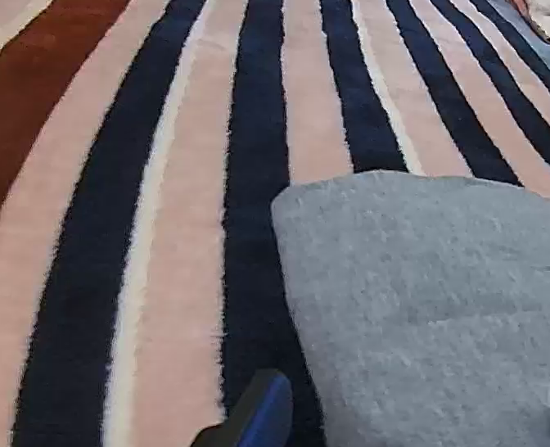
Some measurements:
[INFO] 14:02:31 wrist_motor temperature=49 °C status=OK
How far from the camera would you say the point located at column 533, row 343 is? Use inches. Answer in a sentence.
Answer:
Seen from the camera, the point located at column 533, row 343 lies at a depth of 5.1 inches.
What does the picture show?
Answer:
A piece of grey fabric lies on a fuzzy striped textile in pink, dark navy, white and reddish brown, with a dark gripper tip at the bottom edge.
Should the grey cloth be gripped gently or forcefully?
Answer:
Gently
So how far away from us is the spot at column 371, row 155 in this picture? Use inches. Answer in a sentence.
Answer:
The scene depth at the spot at column 371, row 155 is 10.8 inches.
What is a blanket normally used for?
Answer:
It is used to keep someone warm, such as when sleeping.
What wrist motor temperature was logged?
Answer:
49 °C
